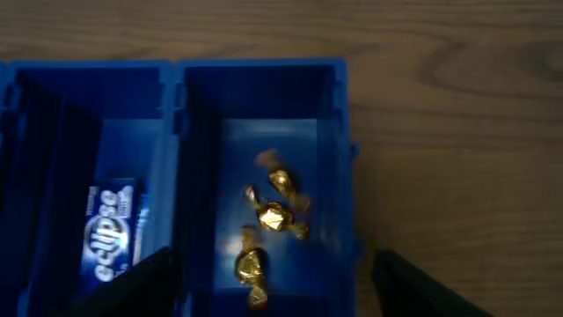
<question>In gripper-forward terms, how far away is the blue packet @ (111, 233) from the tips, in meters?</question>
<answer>0.08m</answer>
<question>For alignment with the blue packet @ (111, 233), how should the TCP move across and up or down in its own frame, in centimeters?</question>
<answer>Left by 13cm; down by 7cm</answer>
